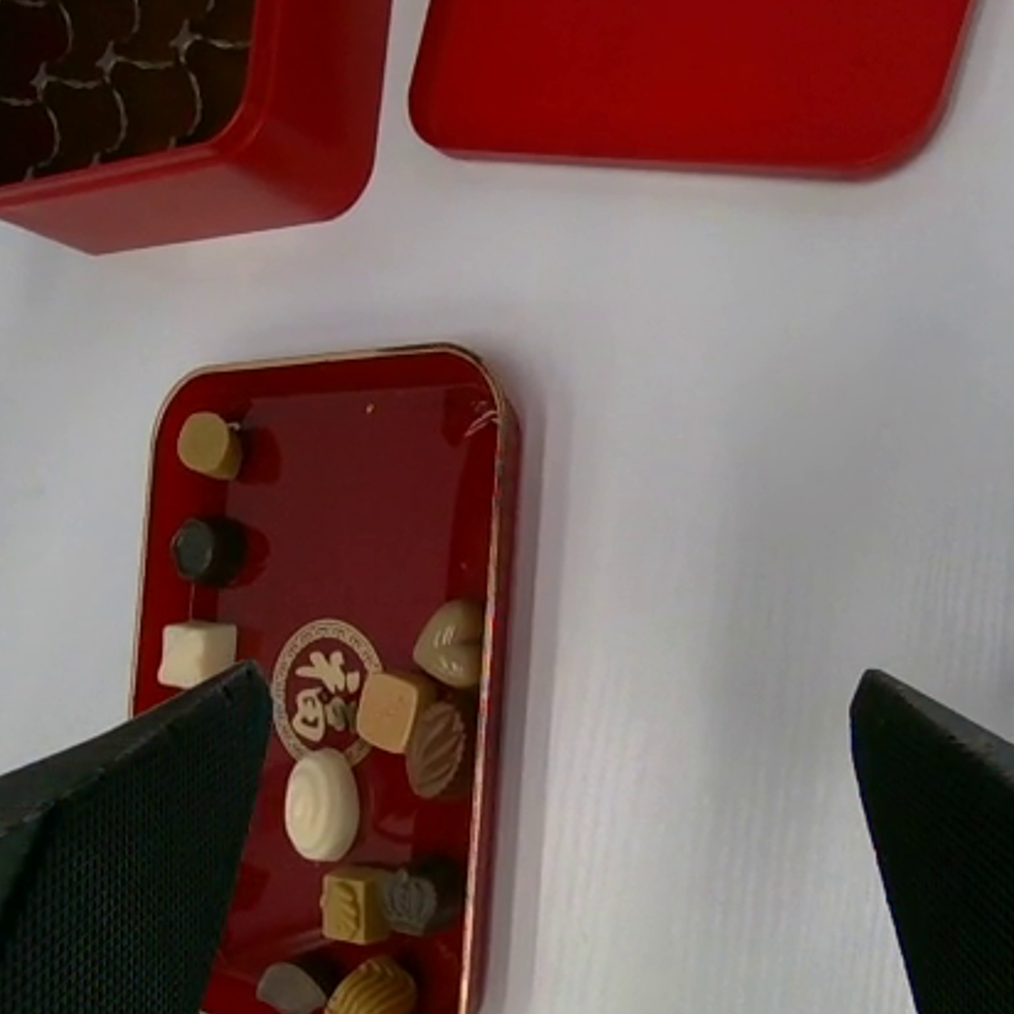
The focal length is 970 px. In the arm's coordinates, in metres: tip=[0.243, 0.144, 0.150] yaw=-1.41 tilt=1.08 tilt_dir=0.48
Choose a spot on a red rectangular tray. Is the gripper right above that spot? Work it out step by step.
Red rectangular tray: at (289, 158)
Where the gripper would land: (810, 691)
Gap right in the image: about -0.166 m
Gap up in the image: about 0.181 m
Image right, in the arm's axes = (cos(yaw), sin(yaw)) = (cos(-1.41), sin(-1.41)) = (0.160, -0.987)
Image up, in the arm's axes = (-sin(yaw), cos(yaw)) = (0.987, 0.160)
Move = gap right * image right + gap up * image up = -0.166 * (0.160, -0.987) + 0.181 * (0.987, 0.160) = (0.152, 0.193) m
Goal = tip + move = (0.243, 0.144) + (0.152, 0.193) = (0.395, 0.337) m
Length of the move = sqrt(0.152^2 + 0.193^2) = 0.246 m
Lined up (within 0.02 m)? 0.246 >= 0.02, so no
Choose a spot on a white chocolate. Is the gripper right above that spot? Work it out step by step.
White chocolate: at (195, 648)
Where the gripper would land: (810, 691)
Gap right in the image: about -0.229 m
Gap up in the image: about 0.014 m
Image right, in the arm's axes = (cos(yaw), sin(yaw)) = (cos(-1.41), sin(-1.41)) = (0.160, -0.987)
Image up, in the arm's axes = (-sin(yaw), cos(yaw)) = (0.987, 0.160)
Move = gap right * image right + gap up * image up = -0.229 * (0.160, -0.987) + 0.014 * (0.987, 0.160) = (-0.023, 0.228) m
Goal = tip + move = (0.243, 0.144) + (-0.023, 0.228) = (0.220, 0.372) m
Length of the move = sqrt((-0.023)^2 + 0.228^2) = 0.229 m
Lined up (within 0.02 m)? 0.229 >= 0.02, so no
